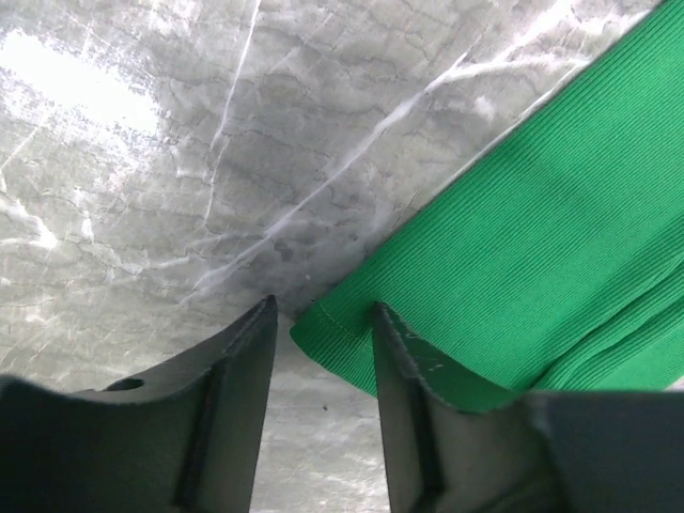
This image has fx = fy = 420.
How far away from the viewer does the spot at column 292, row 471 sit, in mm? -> 204
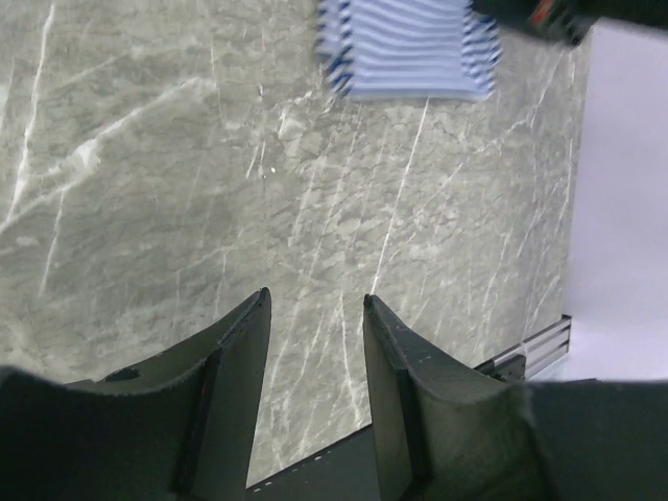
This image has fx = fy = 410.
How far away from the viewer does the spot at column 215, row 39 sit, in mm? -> 261
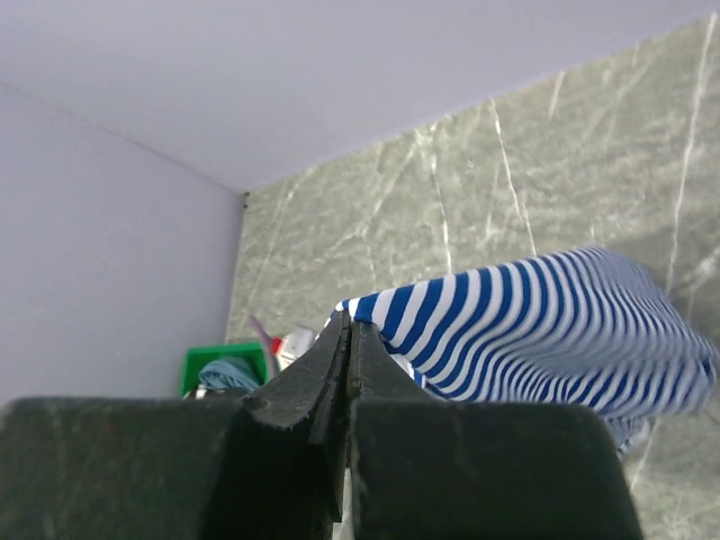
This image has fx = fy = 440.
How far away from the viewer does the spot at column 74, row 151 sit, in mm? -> 722
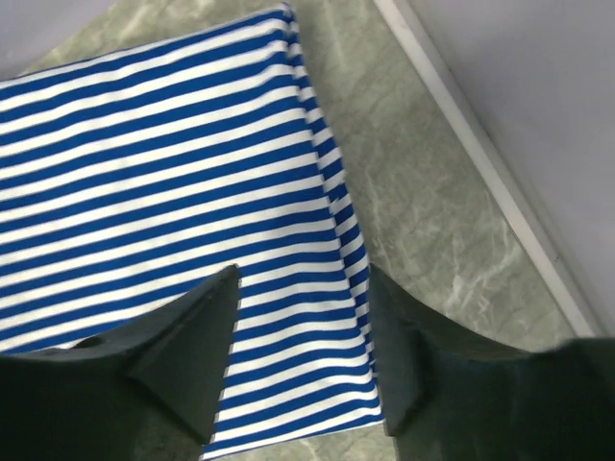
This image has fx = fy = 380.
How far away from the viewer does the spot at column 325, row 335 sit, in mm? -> 182
